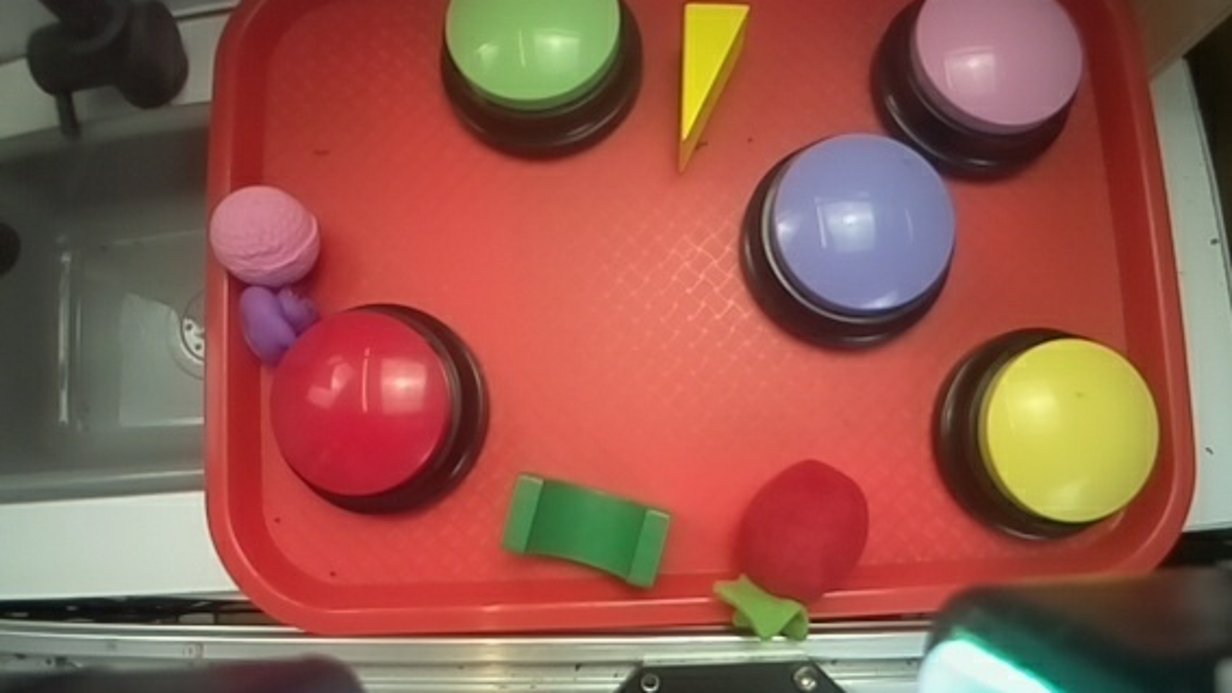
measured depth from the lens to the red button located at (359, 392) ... 0.268 meters
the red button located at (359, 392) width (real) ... 0.072 meters
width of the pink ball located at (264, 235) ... 0.043 meters
